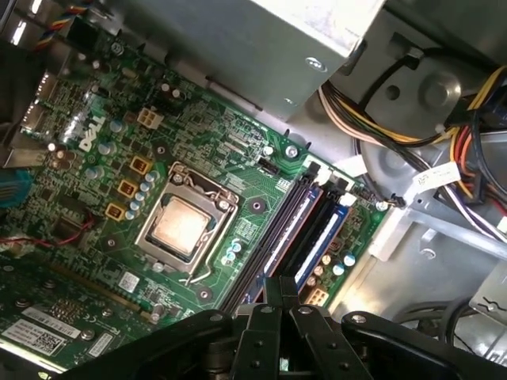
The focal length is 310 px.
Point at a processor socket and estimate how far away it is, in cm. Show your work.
Position in the image: (192, 214)
Endpoints: (165, 264), (209, 179)
Span in the image = √((209 - 165)² + (264 - 179)²) = 96 px
True span ≈ 6.7 cm
Distance from the camera = focal length × true span / span in the image = 310 × 6.7 / 96 = 21.6 cm
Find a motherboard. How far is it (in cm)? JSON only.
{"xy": [168, 201], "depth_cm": 21.1}
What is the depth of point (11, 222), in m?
0.218
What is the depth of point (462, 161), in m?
0.180
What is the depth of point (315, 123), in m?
0.217
